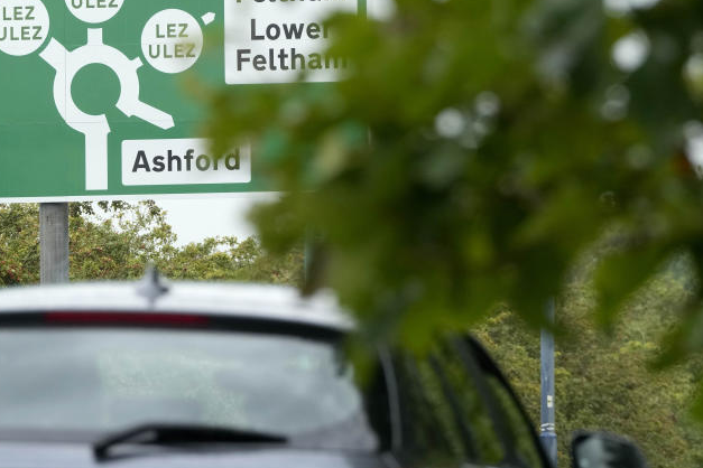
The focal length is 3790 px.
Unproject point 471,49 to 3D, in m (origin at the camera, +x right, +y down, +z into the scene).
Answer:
(0.11, -0.17, 3.54)

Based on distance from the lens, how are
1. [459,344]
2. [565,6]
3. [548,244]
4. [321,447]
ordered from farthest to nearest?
[459,344], [321,447], [548,244], [565,6]

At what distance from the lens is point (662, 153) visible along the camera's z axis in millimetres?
3641

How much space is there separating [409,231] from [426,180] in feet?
0.27

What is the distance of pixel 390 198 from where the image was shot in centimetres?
374

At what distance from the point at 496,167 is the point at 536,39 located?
1.64ft

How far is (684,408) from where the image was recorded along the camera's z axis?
15.5 ft

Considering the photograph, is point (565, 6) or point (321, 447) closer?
point (565, 6)

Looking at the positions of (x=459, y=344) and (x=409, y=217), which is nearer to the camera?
(x=409, y=217)

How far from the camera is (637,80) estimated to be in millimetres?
3549

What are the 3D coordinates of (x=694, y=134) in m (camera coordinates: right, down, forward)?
(0.34, -0.10, 3.77)

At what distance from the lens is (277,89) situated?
392 centimetres

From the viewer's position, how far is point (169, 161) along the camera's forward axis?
43.6 m

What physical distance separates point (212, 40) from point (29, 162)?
4002cm

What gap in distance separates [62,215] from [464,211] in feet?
139

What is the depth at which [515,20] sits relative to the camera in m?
3.46

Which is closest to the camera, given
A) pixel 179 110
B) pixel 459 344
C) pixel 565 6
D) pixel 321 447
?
pixel 565 6

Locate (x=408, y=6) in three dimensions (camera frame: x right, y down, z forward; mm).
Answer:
(58, -230, 3832)

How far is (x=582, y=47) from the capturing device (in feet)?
11.0

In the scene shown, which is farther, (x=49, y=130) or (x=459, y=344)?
(x=49, y=130)

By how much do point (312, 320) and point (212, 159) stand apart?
13.3 feet

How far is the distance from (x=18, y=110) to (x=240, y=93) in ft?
133

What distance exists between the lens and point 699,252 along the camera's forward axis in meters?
3.94
